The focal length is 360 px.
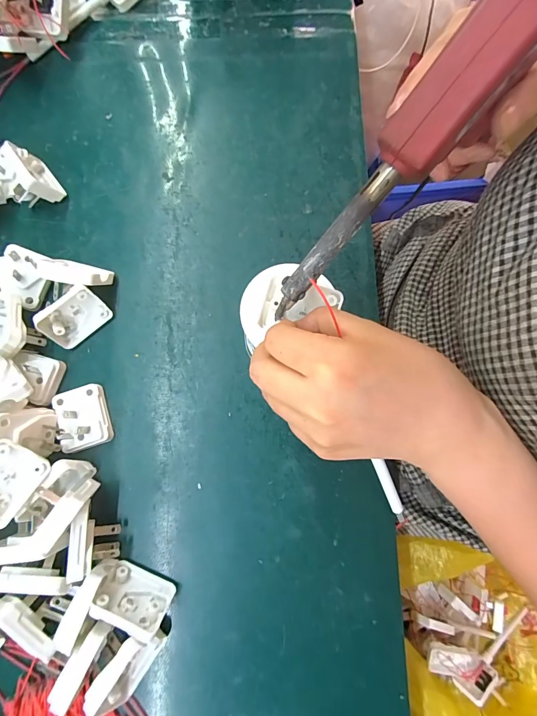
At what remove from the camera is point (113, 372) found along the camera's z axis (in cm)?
29.6

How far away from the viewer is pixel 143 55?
348 millimetres

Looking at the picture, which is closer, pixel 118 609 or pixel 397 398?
pixel 397 398

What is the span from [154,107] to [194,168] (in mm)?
77

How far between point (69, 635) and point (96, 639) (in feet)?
0.06

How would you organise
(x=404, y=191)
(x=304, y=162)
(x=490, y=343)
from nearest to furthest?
(x=490, y=343) → (x=304, y=162) → (x=404, y=191)

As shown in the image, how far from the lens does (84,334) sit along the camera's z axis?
11.74 inches

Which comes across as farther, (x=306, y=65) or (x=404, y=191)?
(x=404, y=191)

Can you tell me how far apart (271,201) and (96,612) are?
340mm

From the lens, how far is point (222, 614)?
10.57 inches

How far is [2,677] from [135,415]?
0.20m

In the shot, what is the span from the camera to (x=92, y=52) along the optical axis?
347mm

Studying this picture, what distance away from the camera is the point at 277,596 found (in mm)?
269

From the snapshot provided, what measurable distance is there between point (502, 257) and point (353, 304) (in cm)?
12.6

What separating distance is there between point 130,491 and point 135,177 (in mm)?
278

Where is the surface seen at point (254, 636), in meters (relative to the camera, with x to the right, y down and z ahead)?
(-0.011, 0.199, 0.264)

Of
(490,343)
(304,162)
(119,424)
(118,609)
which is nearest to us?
(490,343)

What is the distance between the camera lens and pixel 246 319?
240 mm

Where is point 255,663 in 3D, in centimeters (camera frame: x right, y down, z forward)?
(-1.0, 21.5, 26.0)

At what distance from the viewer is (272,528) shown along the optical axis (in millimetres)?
277

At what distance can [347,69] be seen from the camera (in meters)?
0.35

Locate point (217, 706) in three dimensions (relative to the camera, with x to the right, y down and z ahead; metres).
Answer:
(-0.036, 0.242, 0.257)

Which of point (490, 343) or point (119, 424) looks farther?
point (119, 424)
